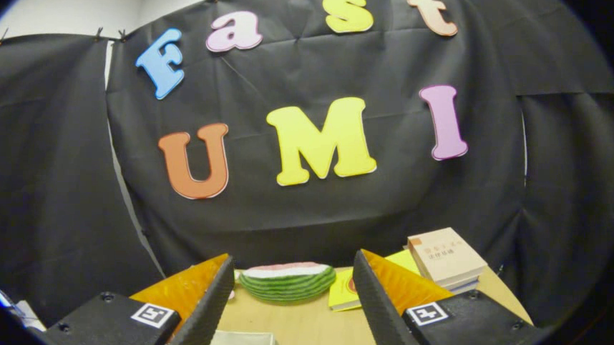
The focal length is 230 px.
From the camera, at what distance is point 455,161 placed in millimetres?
778

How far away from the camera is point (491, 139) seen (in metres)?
0.737

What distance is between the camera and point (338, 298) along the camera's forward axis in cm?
57.3

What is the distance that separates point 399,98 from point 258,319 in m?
0.974

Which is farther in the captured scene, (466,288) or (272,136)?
(272,136)

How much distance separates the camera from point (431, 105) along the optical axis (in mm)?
760

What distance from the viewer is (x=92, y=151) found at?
758mm

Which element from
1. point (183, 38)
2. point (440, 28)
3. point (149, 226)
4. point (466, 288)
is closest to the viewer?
point (466, 288)

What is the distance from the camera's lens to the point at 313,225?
2.785 ft

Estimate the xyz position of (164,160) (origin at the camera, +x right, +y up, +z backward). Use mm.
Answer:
(-649, 64, -930)

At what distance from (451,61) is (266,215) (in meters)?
1.026

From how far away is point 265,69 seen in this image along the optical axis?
2.711ft

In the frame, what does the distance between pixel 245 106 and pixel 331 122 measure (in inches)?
13.45

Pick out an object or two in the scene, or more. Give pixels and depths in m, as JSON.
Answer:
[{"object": "yellow booklet", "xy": [344, 295], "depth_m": 0.574}, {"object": "watermelon slice", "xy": [288, 281], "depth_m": 0.582}]

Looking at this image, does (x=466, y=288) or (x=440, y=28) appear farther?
(x=440, y=28)

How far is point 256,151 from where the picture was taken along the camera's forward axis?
2.839 feet

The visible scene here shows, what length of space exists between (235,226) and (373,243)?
1.811ft

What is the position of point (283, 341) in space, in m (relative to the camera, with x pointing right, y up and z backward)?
(-0.052, -0.503, -0.451)
